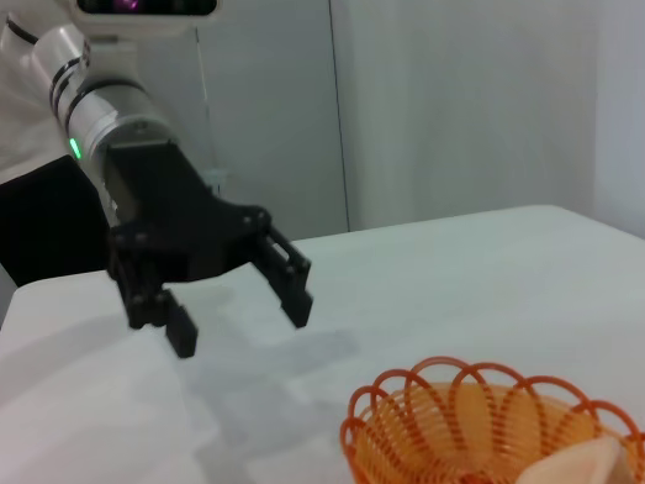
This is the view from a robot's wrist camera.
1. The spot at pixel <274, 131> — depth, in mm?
The spot at pixel <274, 131> sits about 2082 mm away.
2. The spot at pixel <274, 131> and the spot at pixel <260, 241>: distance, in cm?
I get 173.1 cm.
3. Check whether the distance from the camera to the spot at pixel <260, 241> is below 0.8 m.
Yes.
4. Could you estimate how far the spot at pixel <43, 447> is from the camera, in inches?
About 17.5 in from the camera.
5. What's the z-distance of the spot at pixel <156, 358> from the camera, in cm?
About 54.6 cm.
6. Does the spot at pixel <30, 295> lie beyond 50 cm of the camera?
Yes.
